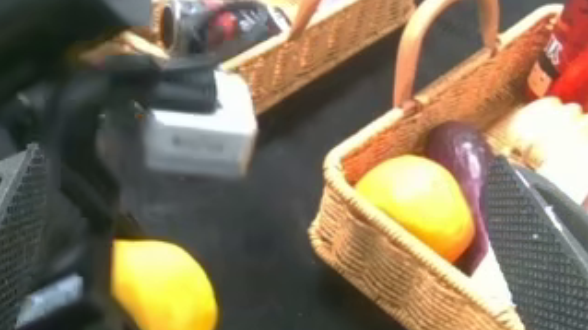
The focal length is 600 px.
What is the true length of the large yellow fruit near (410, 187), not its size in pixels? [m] About 0.066 m.
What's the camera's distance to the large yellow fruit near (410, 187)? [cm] About 34.3 cm.
